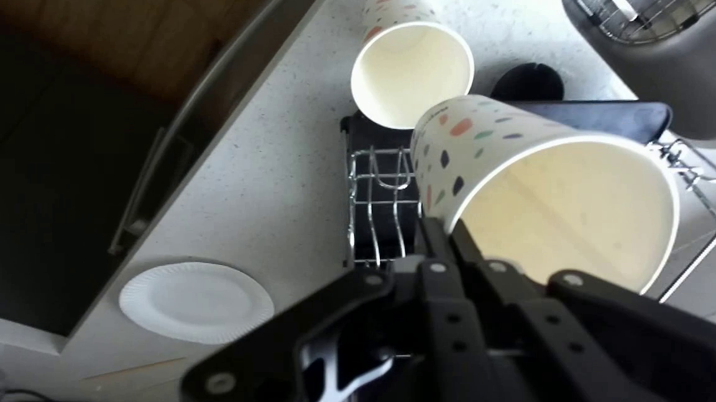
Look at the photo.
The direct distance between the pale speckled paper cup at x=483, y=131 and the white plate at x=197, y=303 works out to 63.9 cm.
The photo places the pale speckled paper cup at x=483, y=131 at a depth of 18.8 cm.
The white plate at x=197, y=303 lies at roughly 71.8 cm from the camera.
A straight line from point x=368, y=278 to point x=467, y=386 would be 4.7 cm long.
